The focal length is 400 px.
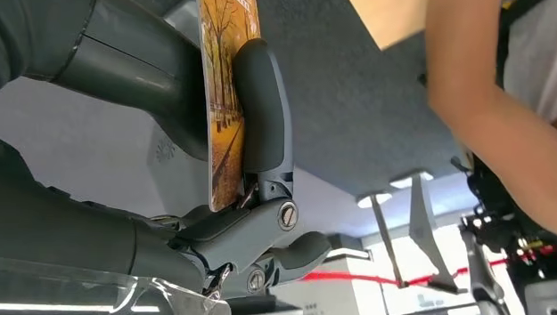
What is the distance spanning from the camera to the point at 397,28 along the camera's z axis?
0.531 metres

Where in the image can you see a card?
[228, 66]

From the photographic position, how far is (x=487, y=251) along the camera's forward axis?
173.4cm

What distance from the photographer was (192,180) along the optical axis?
1.156 meters

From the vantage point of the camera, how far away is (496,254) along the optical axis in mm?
1698

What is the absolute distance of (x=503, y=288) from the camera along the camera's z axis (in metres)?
1.652

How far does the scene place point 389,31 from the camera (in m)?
0.533
